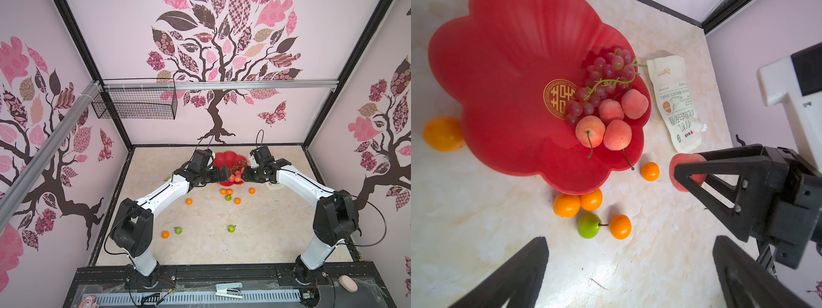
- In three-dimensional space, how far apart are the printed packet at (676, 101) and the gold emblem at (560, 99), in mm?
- Roughly 270 millimeters
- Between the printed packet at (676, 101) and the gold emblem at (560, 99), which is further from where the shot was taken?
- The printed packet
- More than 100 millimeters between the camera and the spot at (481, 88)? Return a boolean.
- True
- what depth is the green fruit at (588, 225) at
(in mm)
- Roughly 237 millimeters
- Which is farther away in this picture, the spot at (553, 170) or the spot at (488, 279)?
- The spot at (553, 170)
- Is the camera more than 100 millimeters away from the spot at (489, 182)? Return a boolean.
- True
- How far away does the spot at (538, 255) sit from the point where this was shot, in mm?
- Roughly 93 millimeters
